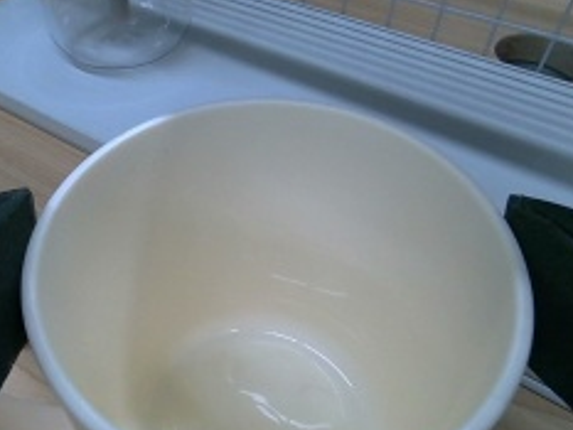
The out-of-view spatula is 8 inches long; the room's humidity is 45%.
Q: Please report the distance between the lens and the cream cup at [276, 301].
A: 149 millimeters
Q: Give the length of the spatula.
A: 8 inches
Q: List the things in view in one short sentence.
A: There is a cream round container, a clear glass vessel, a white ridged surface, a wire grid and two dark gripper fingers.
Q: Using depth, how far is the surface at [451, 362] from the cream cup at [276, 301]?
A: 58 millimeters
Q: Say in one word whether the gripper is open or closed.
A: Open
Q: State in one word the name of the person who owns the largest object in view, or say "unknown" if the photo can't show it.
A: Unknown
